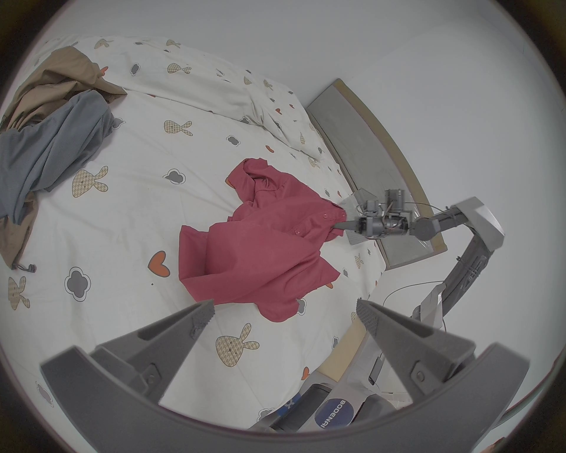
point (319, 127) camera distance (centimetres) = 111.6
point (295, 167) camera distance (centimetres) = 60.1
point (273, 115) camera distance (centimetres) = 54.4
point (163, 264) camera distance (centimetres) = 20.7
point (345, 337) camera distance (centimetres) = 40.3
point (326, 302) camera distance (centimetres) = 41.5
